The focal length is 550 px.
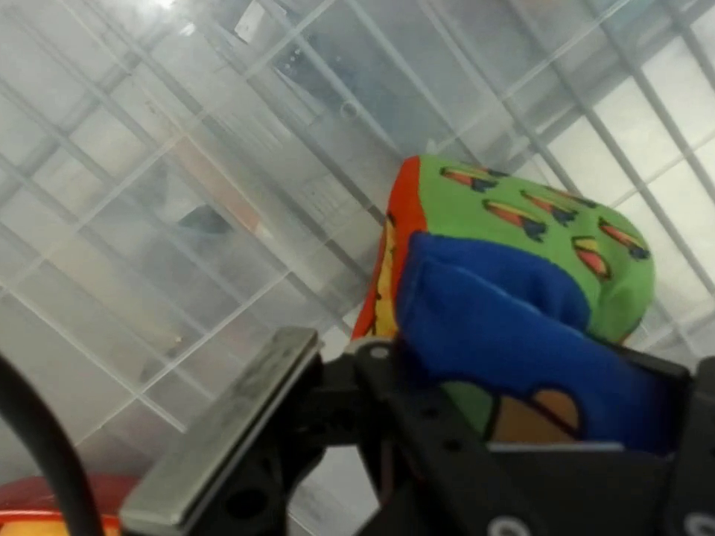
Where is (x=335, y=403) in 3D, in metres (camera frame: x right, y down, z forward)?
(-0.005, 0.029, 0.117)

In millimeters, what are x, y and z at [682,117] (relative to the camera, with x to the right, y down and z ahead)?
(113, -52, 185)

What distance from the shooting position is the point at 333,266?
0.206m

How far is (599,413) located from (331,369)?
58 millimetres

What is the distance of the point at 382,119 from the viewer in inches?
7.31

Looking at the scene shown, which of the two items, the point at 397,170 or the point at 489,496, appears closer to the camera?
the point at 489,496

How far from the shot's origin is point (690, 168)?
0.192 metres

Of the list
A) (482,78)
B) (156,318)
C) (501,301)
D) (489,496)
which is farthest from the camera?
(156,318)

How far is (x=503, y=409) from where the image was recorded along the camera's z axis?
0.365 ft

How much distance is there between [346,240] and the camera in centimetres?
20.2

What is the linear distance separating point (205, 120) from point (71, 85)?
0.042m

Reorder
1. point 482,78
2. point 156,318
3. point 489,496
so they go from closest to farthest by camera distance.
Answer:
1. point 489,496
2. point 482,78
3. point 156,318

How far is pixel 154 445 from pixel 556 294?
186 millimetres

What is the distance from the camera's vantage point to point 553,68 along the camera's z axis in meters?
0.180

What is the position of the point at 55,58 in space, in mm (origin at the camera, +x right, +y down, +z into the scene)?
(-94, -65, 175)

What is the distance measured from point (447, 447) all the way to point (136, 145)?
149 millimetres

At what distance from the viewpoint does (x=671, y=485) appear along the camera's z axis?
2.96 inches

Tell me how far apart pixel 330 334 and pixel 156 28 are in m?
0.121

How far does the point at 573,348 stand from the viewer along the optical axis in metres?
0.108

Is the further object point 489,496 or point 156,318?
point 156,318

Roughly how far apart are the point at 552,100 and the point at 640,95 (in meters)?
0.031

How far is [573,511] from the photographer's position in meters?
0.081

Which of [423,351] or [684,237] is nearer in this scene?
[423,351]
